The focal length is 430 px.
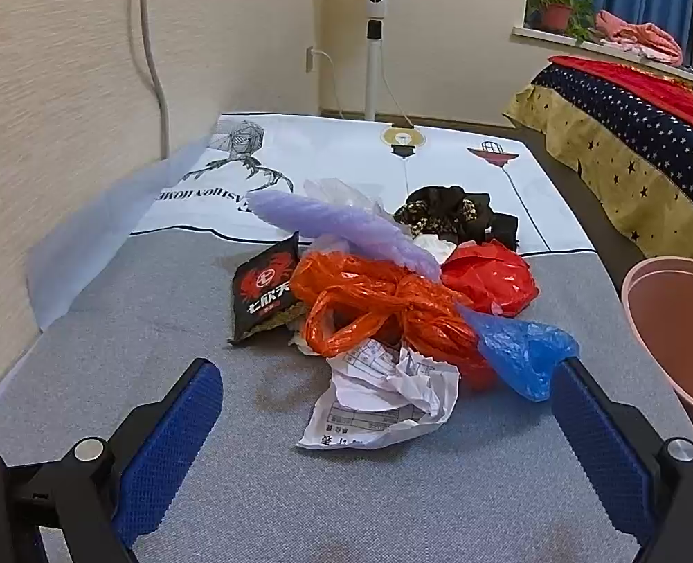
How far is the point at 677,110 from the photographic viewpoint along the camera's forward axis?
0.508 metres

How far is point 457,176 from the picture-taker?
0.510 metres

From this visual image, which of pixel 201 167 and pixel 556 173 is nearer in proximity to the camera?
pixel 201 167

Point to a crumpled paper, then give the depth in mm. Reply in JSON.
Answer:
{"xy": [388, 401], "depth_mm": 220}

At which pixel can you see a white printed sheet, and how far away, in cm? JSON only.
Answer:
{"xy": [361, 158], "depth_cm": 54.6}

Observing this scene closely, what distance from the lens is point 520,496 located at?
0.191m

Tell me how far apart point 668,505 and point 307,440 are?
0.650 ft

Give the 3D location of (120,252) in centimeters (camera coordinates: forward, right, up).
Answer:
(36.5, -21.6, 2.3)

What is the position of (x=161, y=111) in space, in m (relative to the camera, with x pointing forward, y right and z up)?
(0.434, -0.219, 0.191)

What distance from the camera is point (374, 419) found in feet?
0.730

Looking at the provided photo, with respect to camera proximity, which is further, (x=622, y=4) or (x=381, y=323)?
(x=622, y=4)

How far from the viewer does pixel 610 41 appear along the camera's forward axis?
137.8cm

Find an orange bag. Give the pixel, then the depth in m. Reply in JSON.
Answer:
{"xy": [374, 304], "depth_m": 0.236}

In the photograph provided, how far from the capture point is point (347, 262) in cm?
25.2

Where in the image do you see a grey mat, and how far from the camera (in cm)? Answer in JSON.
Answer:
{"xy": [388, 553], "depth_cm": 17.2}

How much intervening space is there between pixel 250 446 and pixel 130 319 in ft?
0.476

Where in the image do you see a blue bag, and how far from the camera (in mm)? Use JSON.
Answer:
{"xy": [527, 345], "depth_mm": 216}

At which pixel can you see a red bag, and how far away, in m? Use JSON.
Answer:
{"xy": [492, 276], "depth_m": 0.308}

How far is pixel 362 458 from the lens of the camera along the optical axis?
21.7 centimetres

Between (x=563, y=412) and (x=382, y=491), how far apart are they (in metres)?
0.132

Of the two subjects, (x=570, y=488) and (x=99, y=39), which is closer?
(x=570, y=488)

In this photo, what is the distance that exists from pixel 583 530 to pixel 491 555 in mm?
52

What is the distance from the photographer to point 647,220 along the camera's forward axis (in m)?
0.555
